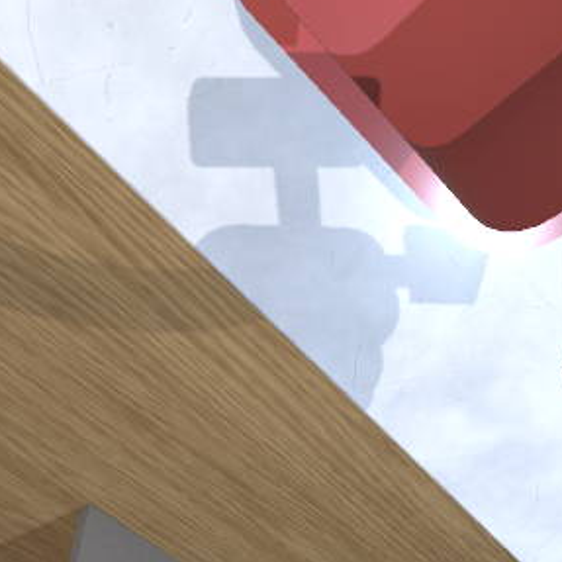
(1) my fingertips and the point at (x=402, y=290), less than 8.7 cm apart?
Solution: No.
